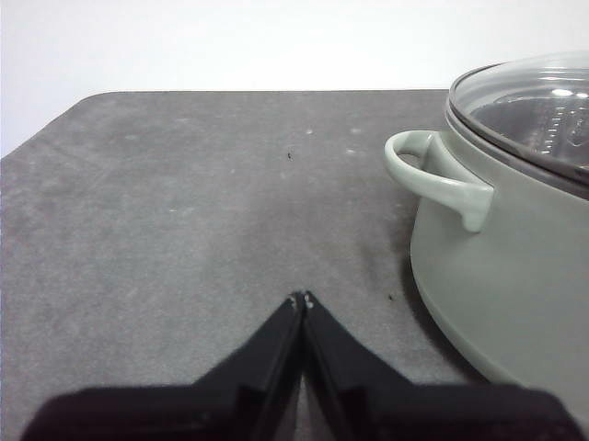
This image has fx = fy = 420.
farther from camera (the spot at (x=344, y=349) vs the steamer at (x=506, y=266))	The steamer at (x=506, y=266)
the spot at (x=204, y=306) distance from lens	297mm
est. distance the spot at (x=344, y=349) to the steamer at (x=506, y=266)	131mm
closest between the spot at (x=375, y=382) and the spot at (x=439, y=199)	The spot at (x=375, y=382)
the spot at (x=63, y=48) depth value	707mm
